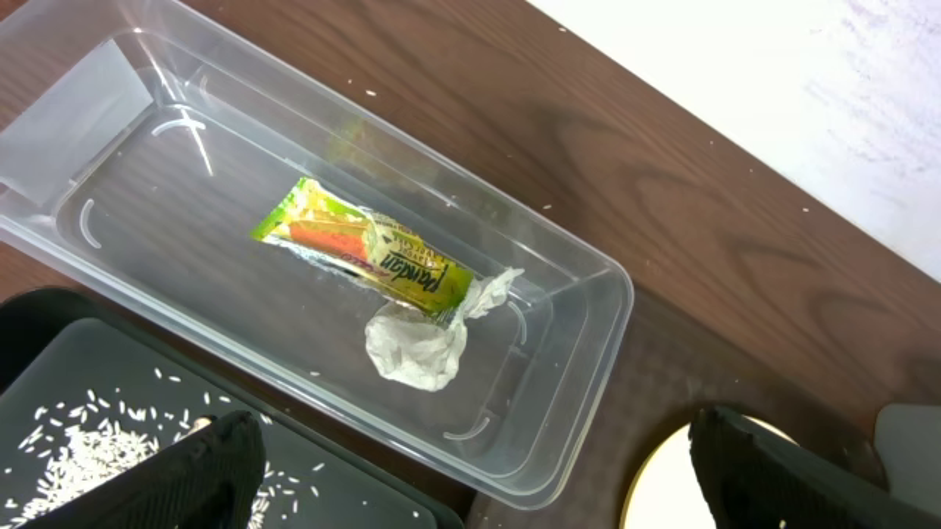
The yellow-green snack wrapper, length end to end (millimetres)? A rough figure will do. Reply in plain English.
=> The true length of the yellow-green snack wrapper, not its pixel size, is 133 mm.
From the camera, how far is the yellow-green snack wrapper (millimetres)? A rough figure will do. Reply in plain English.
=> The yellow-green snack wrapper appears at a camera distance of 300 mm.
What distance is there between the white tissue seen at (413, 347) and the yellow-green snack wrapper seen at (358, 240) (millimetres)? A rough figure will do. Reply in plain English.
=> A straight line from the white tissue seen at (413, 347) to the yellow-green snack wrapper seen at (358, 240) would be 76 mm long.
